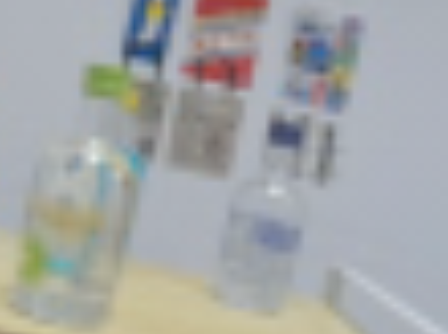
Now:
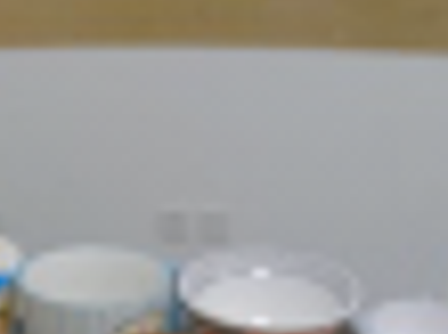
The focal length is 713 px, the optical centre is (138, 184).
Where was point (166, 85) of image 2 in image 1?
hidden
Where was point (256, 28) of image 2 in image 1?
out of view
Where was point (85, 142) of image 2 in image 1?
out of view
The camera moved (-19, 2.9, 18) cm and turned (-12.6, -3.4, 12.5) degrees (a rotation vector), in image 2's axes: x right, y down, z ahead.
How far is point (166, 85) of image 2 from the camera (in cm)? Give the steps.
Match in image 1: hidden, so can't triangulate
Depth ~ 192.4 cm
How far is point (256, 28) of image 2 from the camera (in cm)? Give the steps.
Match in image 1: out of view, so can't triangulate
Depth ~ 7.5 cm
